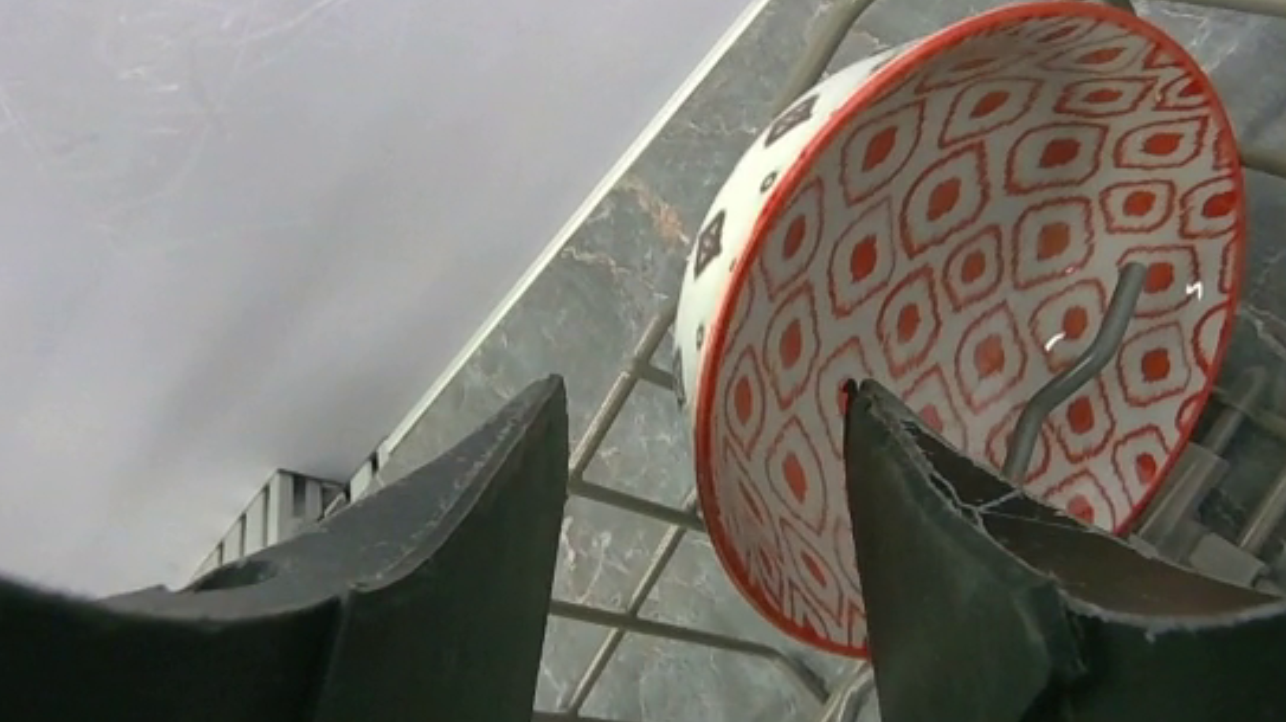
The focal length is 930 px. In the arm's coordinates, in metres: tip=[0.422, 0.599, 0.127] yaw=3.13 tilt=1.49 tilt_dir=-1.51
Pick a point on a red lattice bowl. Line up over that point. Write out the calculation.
Red lattice bowl: at (929, 228)
Going straight down, the gripper lands at: (703, 407)
Offset right in the picture ~ 0.025 m
Offset up in the picture ~ 0.046 m
Picture right, in the arm's axes = (cos(yaw), sin(yaw)) = (cos(3.13), sin(3.13)) = (-1.000, 0.012)
Picture up, in the arm's axes = (-sin(yaw), cos(yaw)) = (-0.012, -1.000)
Move = offset right * picture right + offset up * picture up = 0.025 * (-1.000, 0.012) + 0.046 * (-0.012, -1.000) = (-0.026, -0.046) m
Target = tip + move = (0.422, 0.599) + (-0.026, -0.046) = (0.396, 0.553) m
Length of the move = sqrt((-0.026)**2 + (-0.046)**2) = 0.053 m
Lined up to begin with (within 0.02 m)? 0.053 >= 0.02, so no
